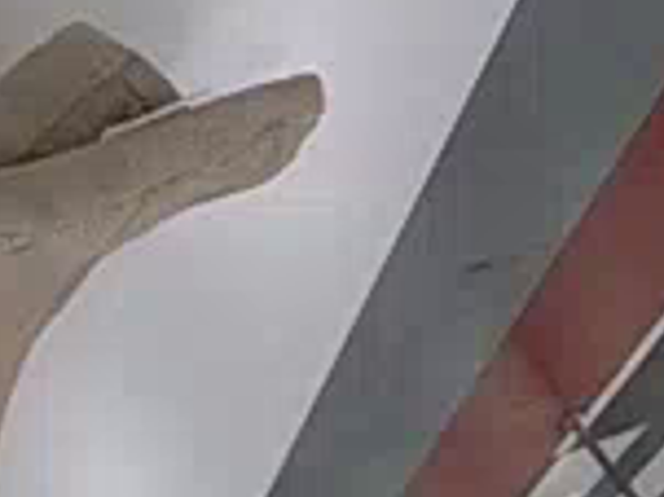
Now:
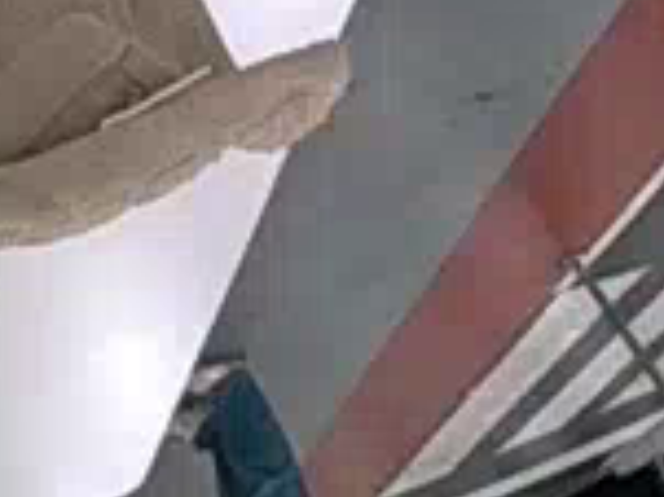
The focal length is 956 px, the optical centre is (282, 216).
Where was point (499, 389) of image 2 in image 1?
out of view
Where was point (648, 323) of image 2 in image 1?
[650, 481]
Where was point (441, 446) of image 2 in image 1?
out of view
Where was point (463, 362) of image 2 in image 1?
out of view
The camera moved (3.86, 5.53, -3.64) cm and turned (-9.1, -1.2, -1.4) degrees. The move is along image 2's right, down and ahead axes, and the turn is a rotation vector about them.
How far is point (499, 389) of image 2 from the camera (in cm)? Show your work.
In image 1: out of view, so can't triangulate
Depth by eye ≈ 482.1 cm
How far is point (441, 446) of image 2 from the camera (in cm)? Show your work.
In image 1: out of view, so can't triangulate
Depth by eye ≈ 526.1 cm
